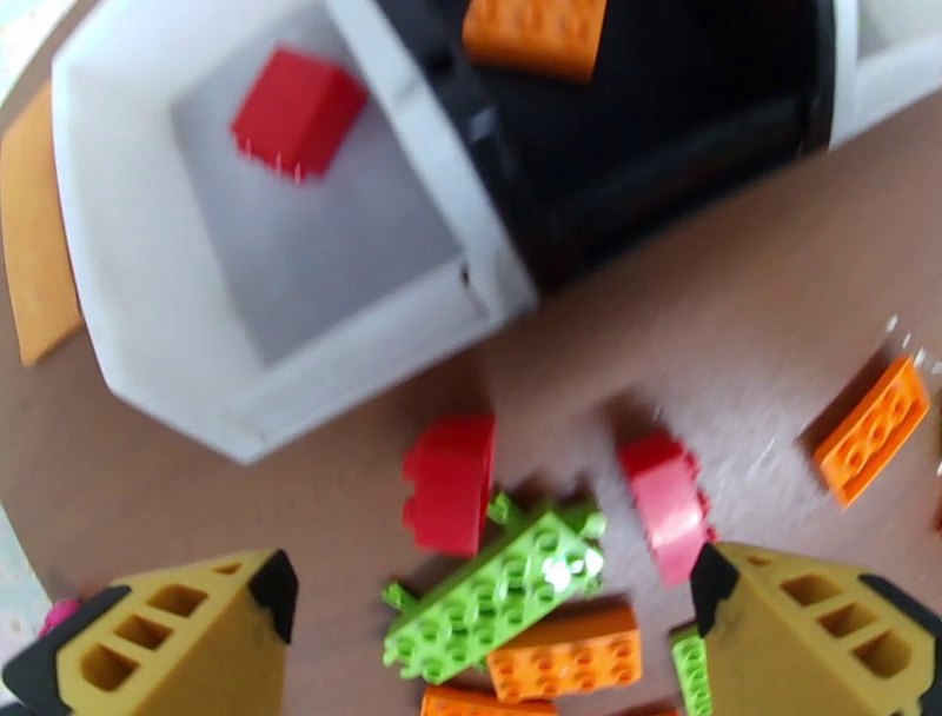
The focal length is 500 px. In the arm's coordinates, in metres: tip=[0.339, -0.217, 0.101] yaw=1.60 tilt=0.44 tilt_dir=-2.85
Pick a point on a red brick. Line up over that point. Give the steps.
Red brick: pixel (451, 484)
Where the gripper would land: (515, 458)
Offset right in the picture ≈ -0.016 m
Offset up in the picture ≈ 0.005 m, ignoring height (the point only appears below the landing spot because of the viewpoint)
Picture right, in the arm's axes = (cos(yaw), sin(yaw)) = (cos(1.60), sin(1.60)) = (-0.029, 1.000)
Picture up, in the arm's axes = (-sin(yaw), cos(yaw)) = (-1.000, -0.029)
Move = offset right × picture right + offset up × picture up = -0.016 × (-0.029, 1.000) + 0.005 × (-1.000, -0.029) = (-0.005, -0.016) m
Goal = tip + move = (0.339, -0.217) + (-0.005, -0.016) = (0.334, -0.233) m
Length of the move = √((-0.005)² + (-0.016)²) = 0.017 m
Lined up before moving (within 0.02 m)? 0.017 < 0.02, so yes
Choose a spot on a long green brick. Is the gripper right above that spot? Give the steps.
Long green brick: pixel (496, 595)
Where the gripper would land: (515, 458)
Offset right in the picture ≈ -0.005 m
Offset up in the picture ≈ -0.050 m
Picture right, in the arm's axes = (cos(yaw), sin(yaw)) = (cos(1.60), sin(1.60)) = (-0.029, 1.000)
Picture up, in the arm's axes = (-sin(yaw), cos(yaw)) = (-1.000, -0.029)
Move = offset right × picture right + offset up × picture up = -0.005 × (-0.029, 1.000) + (-0.050) × (-1.000, -0.029) = (0.050, -0.004) m
Goal = tip + move = (0.339, -0.217) + (0.050, -0.004) = (0.389, -0.221) m
Length of the move = √(0.050² + (-0.004)²) = 0.050 m
Lined up (within 0.02 m)? 0.050 ≥ 0.02, so no
